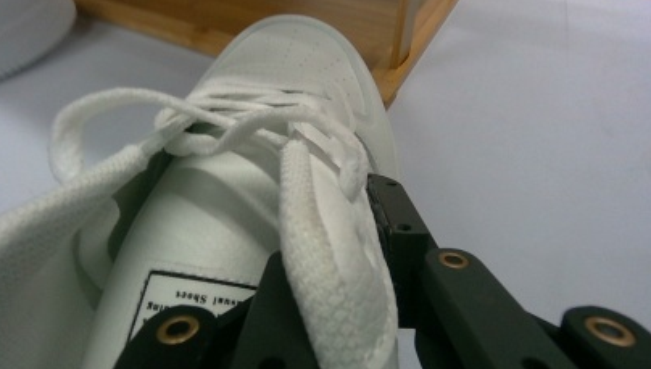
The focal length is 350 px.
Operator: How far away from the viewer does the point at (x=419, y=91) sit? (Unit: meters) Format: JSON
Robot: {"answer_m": 0.235}
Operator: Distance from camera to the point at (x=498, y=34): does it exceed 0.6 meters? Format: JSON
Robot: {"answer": false}
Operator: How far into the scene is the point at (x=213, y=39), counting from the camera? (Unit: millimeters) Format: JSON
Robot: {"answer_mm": 267}
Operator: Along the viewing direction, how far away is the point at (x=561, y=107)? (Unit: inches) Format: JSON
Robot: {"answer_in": 8.7}
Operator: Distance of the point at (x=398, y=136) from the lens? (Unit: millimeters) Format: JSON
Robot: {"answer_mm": 212}
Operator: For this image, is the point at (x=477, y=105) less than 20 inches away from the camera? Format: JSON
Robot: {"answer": true}
